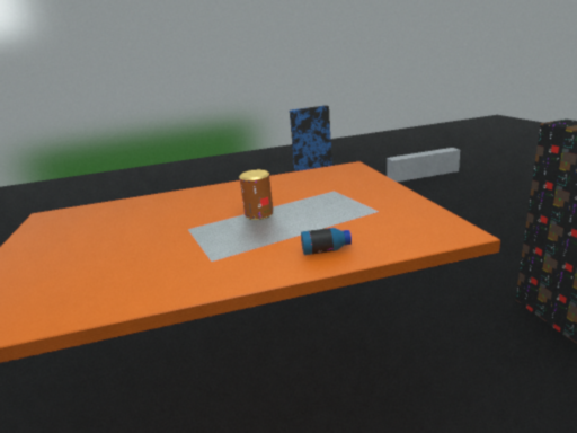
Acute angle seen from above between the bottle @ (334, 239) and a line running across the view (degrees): 7
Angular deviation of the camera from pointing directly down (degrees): 68
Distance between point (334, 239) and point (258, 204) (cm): 26.6
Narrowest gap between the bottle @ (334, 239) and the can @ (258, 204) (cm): 19.6
